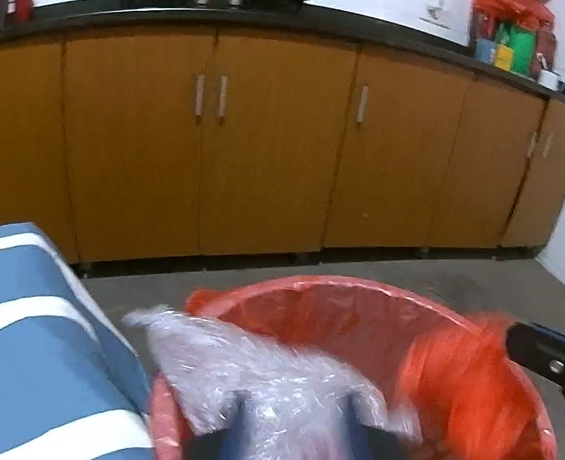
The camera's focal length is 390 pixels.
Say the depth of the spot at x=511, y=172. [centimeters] 129.4
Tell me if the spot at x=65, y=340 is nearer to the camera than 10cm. no
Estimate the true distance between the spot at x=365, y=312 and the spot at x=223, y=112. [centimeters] 77.5
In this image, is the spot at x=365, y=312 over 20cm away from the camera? yes
